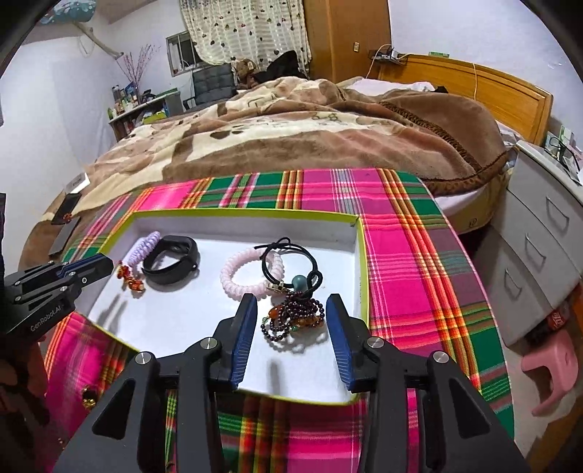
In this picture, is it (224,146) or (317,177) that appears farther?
(224,146)

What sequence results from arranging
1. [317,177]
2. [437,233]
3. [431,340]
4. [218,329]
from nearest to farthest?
[218,329] → [431,340] → [437,233] → [317,177]

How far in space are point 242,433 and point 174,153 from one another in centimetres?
76.8

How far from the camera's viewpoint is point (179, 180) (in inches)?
19.87

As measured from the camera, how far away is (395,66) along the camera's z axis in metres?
1.15

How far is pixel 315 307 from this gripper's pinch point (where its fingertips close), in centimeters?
2.4

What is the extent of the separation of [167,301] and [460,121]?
0.82 meters

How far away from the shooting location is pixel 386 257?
0.20m

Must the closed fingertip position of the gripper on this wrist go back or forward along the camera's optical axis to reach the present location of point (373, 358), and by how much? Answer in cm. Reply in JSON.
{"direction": "back", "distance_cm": 5.8}

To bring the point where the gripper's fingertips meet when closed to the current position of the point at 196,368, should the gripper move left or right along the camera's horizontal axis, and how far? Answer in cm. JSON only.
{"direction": "left", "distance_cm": 3.3}

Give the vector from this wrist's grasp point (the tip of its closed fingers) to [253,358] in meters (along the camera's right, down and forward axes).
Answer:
(-0.026, 0.044, 0.012)

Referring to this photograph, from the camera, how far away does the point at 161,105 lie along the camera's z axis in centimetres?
168.9

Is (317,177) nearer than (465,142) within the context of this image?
Yes

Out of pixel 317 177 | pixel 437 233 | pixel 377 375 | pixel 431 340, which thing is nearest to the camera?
pixel 377 375

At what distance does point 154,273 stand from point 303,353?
0.494 feet

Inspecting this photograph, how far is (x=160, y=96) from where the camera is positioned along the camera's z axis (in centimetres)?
160.4

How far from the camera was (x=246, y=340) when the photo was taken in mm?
92

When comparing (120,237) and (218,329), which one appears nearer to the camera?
(218,329)

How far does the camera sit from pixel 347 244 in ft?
0.68

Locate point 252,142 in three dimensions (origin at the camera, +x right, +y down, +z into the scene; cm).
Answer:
(-10.5, -28.6, 57.9)

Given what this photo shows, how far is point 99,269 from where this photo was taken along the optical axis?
0.15 meters

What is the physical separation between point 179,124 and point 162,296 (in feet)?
3.96

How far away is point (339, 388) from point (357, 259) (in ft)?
0.34

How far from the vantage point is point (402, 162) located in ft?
1.45

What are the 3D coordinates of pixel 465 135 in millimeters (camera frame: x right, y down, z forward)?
(523, -323, 454)

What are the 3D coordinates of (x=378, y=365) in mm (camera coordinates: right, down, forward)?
(31, 43, 66)

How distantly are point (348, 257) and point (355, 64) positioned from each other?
6.270 ft
